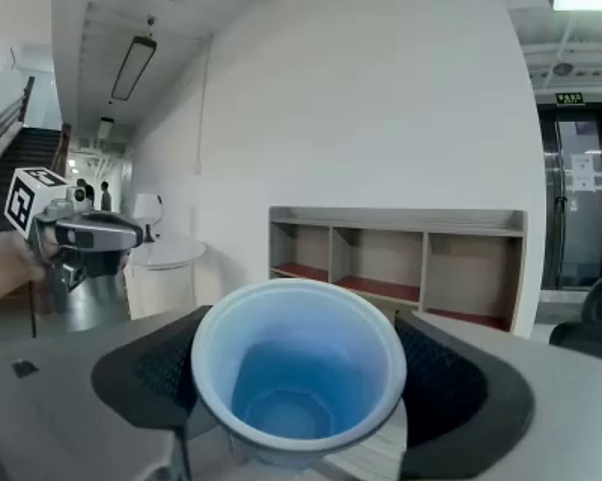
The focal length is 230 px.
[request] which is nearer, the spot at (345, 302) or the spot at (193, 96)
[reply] the spot at (345, 302)
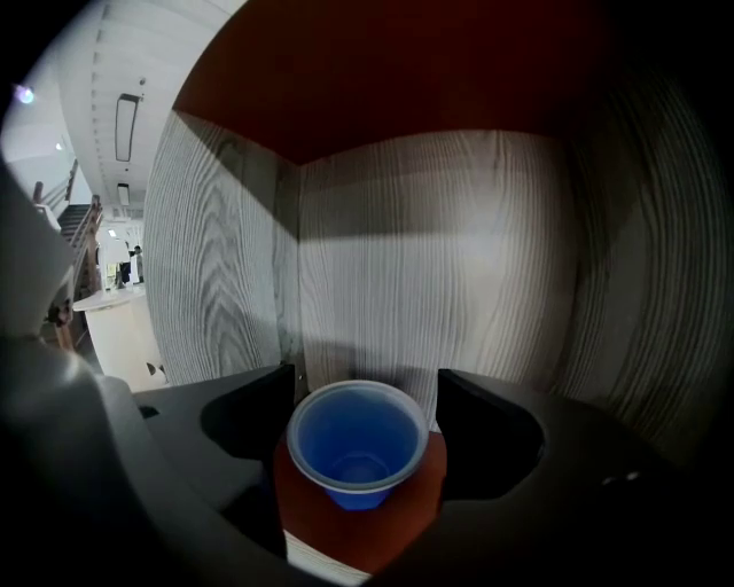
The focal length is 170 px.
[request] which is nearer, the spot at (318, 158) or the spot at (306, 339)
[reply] the spot at (318, 158)
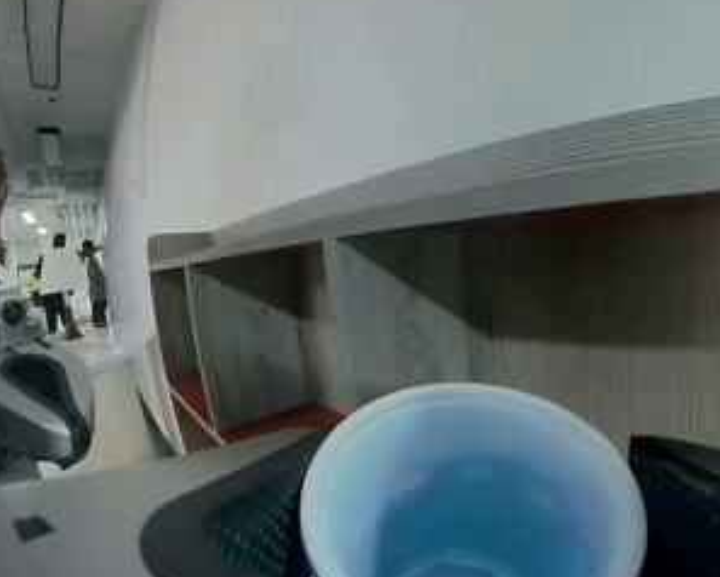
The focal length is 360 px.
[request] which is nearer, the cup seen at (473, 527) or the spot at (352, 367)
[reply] the cup seen at (473, 527)
